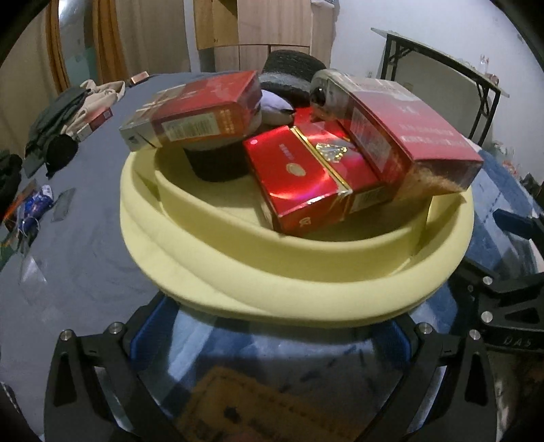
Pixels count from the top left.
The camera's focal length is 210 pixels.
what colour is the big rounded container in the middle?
pale yellow
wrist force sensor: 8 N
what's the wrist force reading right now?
8 N
I want to know how far the spot seen at (218,167) is from the camera. [centimetres]
11.9
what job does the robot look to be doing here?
probably collecting items into a container
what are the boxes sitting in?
a round bowl-like container
Can you tell how far the spot at (108,289) is from the camera (centimetres)?
9.6
How far is the spot seen at (218,167) located from the spot at (297,401) (centimetres)?
13.1
Find which of the spot at (327,53) and the spot at (297,401) lies farther from the camera.
spot at (327,53)
